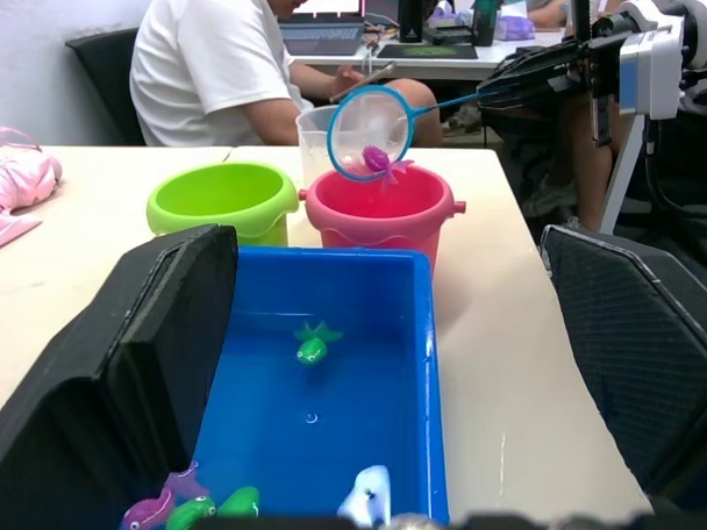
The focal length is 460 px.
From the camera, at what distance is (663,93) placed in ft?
0.928

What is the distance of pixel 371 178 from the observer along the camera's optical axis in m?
0.381

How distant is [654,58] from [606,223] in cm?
129.2

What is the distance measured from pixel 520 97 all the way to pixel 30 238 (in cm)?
52.4

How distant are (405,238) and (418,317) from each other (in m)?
0.083

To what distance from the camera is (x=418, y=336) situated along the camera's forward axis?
0.247 meters

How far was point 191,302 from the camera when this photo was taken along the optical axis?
0.233 ft

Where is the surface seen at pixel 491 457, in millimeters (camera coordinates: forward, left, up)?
(274, -82, -115)

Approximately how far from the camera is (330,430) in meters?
0.271

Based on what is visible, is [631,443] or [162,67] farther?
[162,67]

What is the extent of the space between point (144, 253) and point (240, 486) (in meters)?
0.208

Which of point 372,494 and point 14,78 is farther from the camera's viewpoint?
point 14,78

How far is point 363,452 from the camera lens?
0.846 feet

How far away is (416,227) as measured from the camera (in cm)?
32.5

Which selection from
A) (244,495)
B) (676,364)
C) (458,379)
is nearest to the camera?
(676,364)

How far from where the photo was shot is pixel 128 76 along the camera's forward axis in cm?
102.0

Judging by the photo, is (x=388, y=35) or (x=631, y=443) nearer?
(x=631, y=443)

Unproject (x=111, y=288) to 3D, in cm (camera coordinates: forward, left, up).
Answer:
(6.6, 3.5, -0.3)

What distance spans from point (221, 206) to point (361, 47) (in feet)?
3.494

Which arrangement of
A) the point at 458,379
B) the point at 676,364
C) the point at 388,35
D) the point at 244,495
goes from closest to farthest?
the point at 676,364 < the point at 244,495 < the point at 458,379 < the point at 388,35

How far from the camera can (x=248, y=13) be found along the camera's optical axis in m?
0.860

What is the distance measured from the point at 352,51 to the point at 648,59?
1093 mm

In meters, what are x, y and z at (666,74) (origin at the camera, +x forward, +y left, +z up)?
(0.278, -0.195, 0.118)
